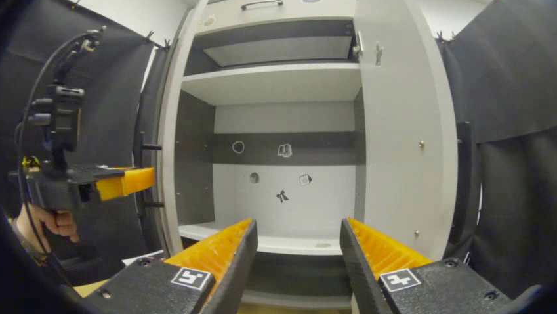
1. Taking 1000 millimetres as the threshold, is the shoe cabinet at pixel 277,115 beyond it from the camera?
no
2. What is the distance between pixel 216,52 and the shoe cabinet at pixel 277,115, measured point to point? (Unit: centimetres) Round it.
33
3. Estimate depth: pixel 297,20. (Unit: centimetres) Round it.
40
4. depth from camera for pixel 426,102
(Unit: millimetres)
145
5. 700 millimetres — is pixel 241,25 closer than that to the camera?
yes
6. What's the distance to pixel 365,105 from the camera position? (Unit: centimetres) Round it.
38
